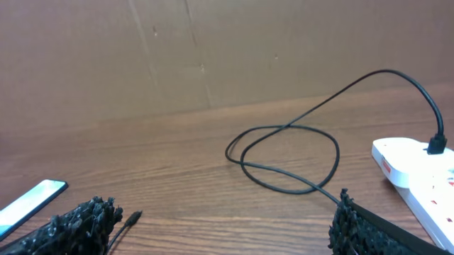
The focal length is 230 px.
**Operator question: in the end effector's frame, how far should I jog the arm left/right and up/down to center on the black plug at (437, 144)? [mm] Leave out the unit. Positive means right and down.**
(248, 59)

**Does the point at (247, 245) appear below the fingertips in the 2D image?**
yes

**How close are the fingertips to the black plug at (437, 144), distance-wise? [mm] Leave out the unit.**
303

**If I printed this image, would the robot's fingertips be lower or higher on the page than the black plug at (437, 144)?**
lower

